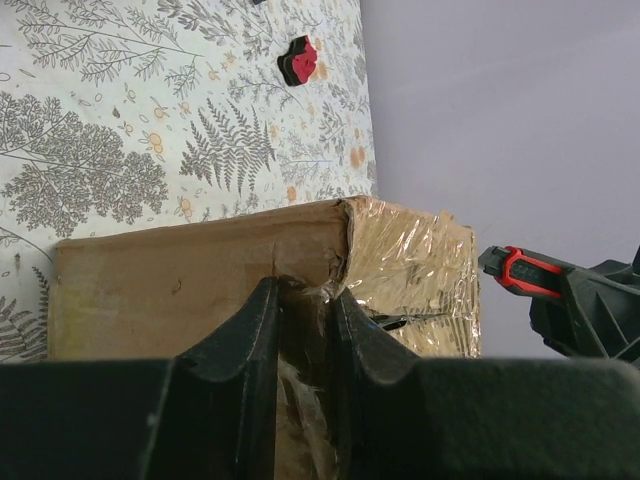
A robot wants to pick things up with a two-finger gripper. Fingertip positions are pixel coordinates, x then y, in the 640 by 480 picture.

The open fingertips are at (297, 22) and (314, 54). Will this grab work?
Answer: No

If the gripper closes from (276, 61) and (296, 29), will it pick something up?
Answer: No

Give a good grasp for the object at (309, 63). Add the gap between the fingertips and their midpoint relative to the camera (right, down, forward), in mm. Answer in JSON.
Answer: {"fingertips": [[290, 26], [303, 93]], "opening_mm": 87, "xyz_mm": [-20, -247, 528]}

